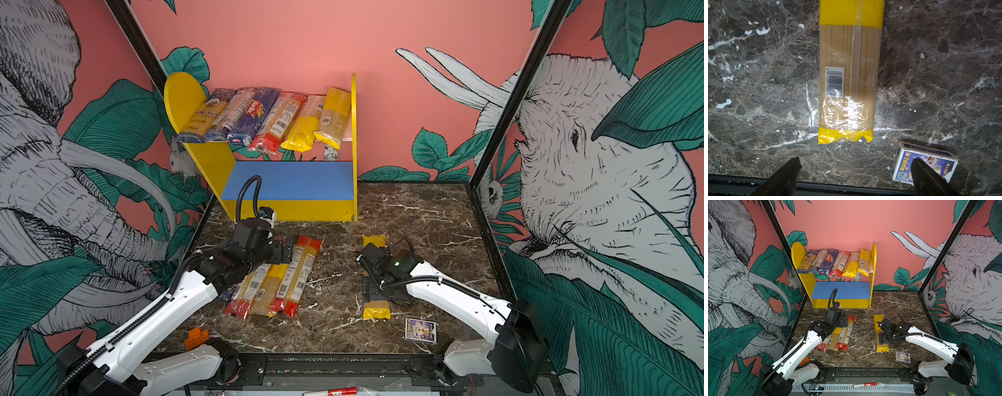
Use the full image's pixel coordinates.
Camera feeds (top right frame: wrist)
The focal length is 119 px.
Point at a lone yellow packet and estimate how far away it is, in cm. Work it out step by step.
Pixel: (848, 59)
Edge pixels: (820, 64), (878, 65)
Apparent size = √((878 − 820)² + (65 − 64)²) = 58 px
Physical size ≈ 7.7 cm
Distance from the camera = focal length × physical size / apparent size = 119 × 7.7 / 58 = 15.8 cm
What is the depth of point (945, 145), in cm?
20.3
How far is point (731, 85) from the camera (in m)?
0.19
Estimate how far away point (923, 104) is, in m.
0.19
